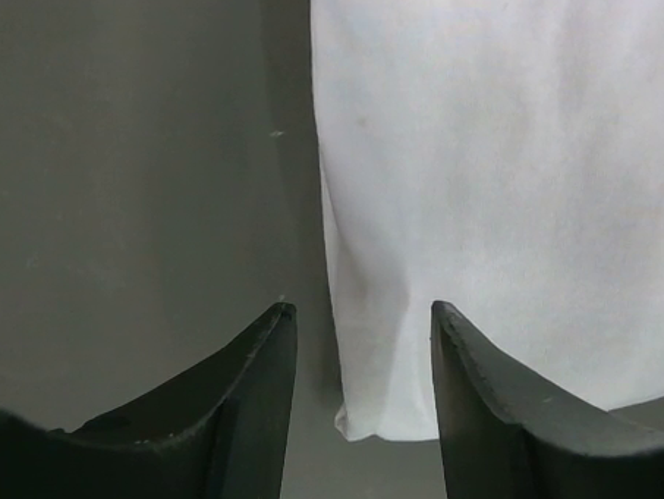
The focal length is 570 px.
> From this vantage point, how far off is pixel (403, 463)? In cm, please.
20.3 centimeters
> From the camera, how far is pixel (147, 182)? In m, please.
0.174 meters
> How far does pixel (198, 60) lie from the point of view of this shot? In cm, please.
16.9 centimeters
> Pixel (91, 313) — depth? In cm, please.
18.0 centimeters
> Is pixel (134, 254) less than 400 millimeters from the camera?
Yes
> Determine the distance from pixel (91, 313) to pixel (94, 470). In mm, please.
144 millimeters
